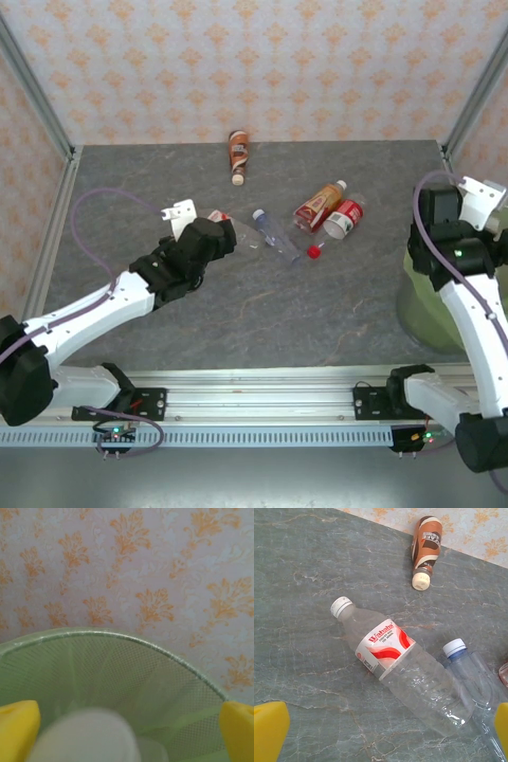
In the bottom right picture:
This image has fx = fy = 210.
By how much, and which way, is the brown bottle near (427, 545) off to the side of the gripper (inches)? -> 2.6 inches right
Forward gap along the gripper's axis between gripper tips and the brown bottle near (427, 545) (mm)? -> about 363 millimetres
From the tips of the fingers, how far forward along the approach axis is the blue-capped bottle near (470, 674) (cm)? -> about 20.1 centimetres
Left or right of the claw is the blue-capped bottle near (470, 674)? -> right
